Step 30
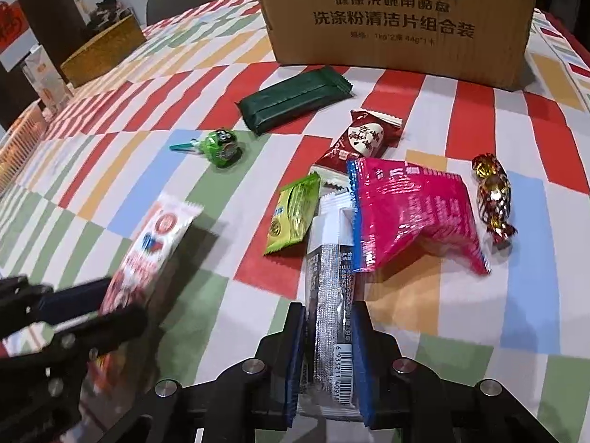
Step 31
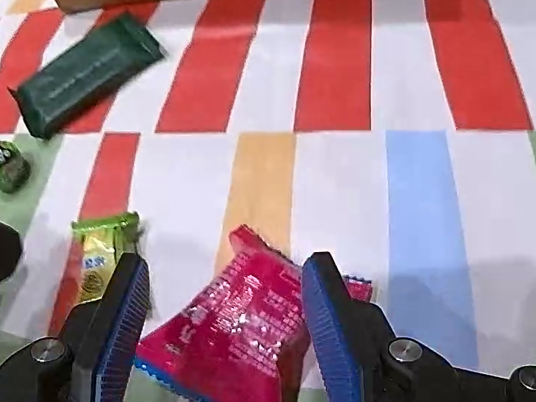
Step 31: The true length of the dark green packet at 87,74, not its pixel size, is 0.09 m.
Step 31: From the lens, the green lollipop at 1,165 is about 0.21 m away.
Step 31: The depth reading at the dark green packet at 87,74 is 0.25 m.
